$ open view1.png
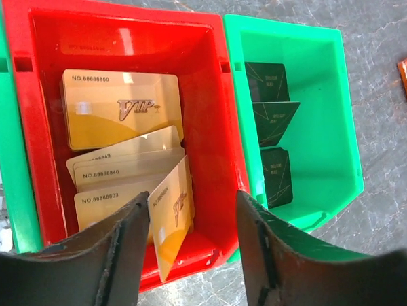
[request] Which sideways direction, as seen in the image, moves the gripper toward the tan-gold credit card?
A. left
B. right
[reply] A
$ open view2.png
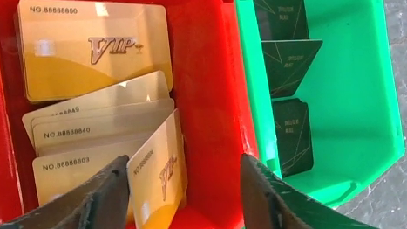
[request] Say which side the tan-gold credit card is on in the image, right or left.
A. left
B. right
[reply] A
